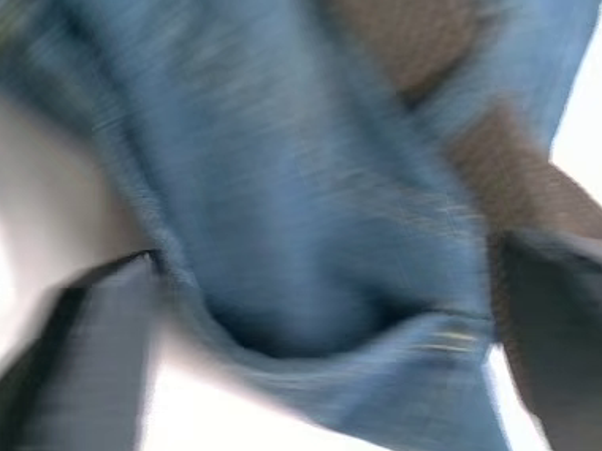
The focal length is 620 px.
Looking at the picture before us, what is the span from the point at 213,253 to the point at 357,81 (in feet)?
0.178

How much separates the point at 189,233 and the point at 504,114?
0.306 feet

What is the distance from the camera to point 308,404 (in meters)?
0.123

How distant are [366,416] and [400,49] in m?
0.086

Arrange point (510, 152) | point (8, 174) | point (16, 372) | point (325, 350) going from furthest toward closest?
1. point (510, 152)
2. point (325, 350)
3. point (8, 174)
4. point (16, 372)

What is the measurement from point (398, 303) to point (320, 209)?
0.097 ft

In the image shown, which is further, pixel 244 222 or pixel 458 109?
pixel 458 109

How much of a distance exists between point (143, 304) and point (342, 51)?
2.89 inches

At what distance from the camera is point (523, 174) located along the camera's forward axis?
159 mm

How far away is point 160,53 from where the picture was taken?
0.098m

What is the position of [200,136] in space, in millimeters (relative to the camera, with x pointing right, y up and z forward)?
(-18, 15, 102)

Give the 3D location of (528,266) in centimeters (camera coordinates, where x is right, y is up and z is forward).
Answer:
(3.3, -0.6, 8.9)

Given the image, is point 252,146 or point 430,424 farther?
point 430,424

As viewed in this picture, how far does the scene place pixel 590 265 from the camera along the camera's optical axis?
0.076 meters

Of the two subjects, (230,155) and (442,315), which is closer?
(230,155)

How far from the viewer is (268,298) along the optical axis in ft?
0.373

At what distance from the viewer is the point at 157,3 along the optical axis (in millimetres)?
97

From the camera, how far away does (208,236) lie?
106 millimetres

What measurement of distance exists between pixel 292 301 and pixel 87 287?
48 mm

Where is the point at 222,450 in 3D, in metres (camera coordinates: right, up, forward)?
(-0.016, -0.043, 0.112)

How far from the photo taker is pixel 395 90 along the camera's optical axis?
0.146 meters

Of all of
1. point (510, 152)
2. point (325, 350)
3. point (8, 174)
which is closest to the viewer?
point (8, 174)

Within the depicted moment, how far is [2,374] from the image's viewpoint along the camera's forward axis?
65 mm
